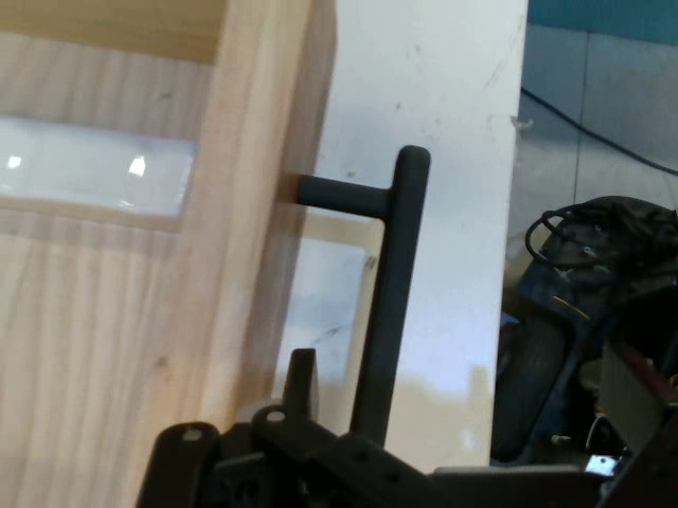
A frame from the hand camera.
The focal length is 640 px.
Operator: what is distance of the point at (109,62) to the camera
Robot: Close to 0.341 metres.
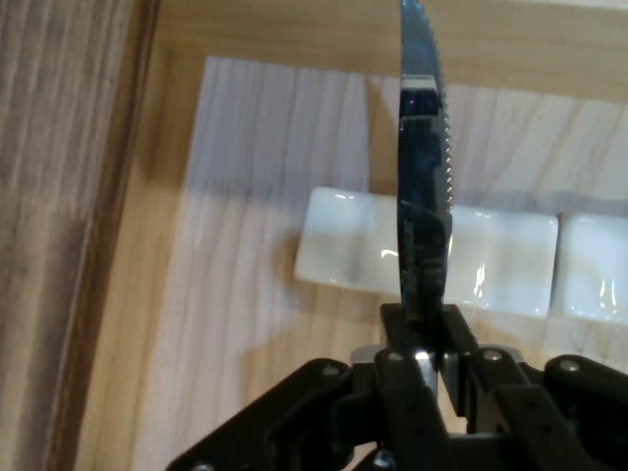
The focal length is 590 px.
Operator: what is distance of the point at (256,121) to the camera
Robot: Close to 0.287 metres.
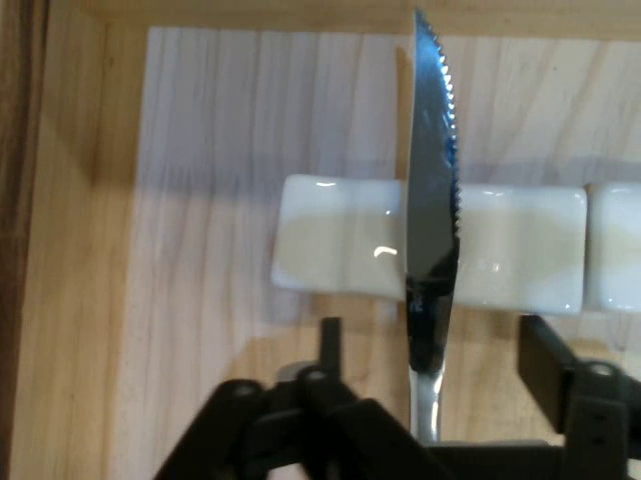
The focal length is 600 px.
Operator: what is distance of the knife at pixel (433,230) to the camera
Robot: Close to 0.201 metres.
